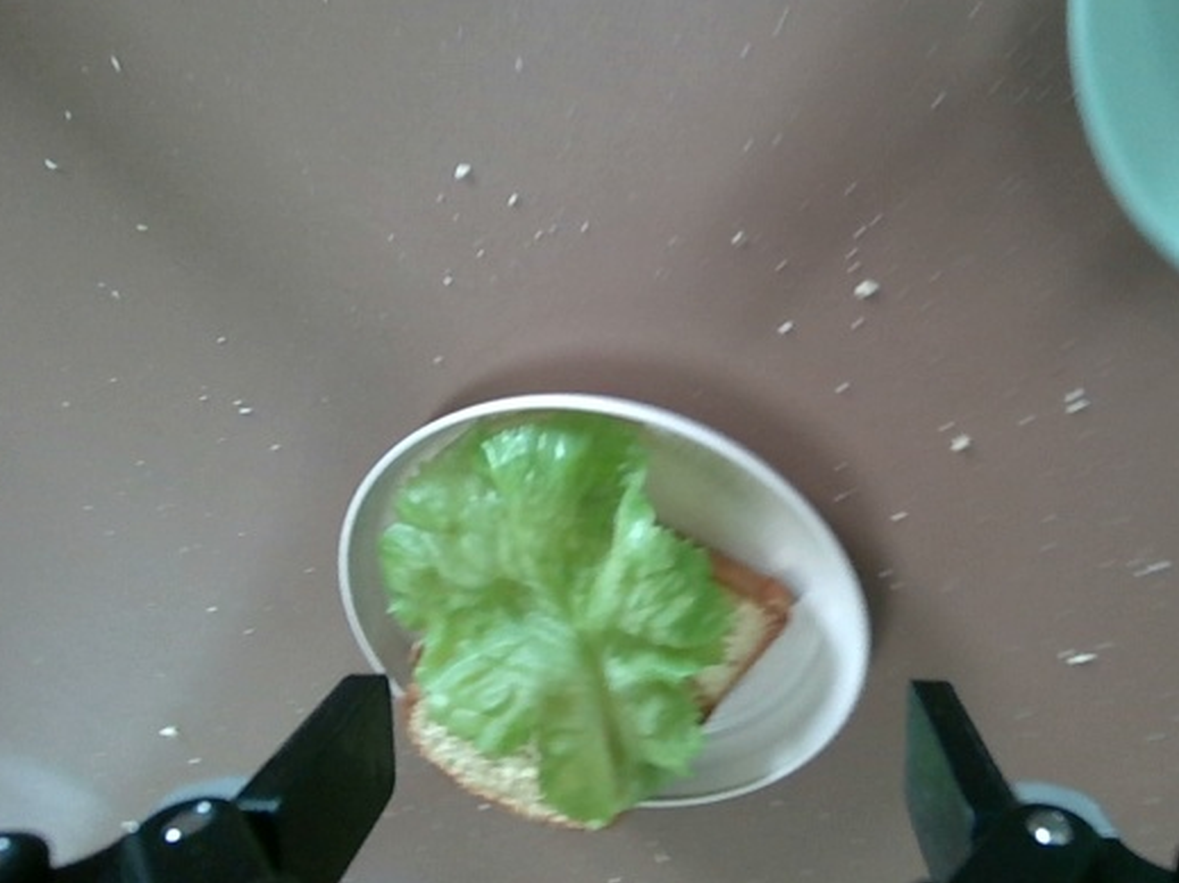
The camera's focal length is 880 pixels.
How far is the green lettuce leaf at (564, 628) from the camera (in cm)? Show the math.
Real span: about 14.9 cm
Opposite edges: (457, 440), (658, 791)
Span in pixels = sqrt((658 - 457)^2 + (791 - 440)^2) = 404 px
Depth = focal length * real span / span in pixels = 880 * 14.9 / 404 = 32.5 cm
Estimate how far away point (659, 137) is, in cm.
26.0
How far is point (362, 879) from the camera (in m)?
0.48
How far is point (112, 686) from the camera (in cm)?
43.2
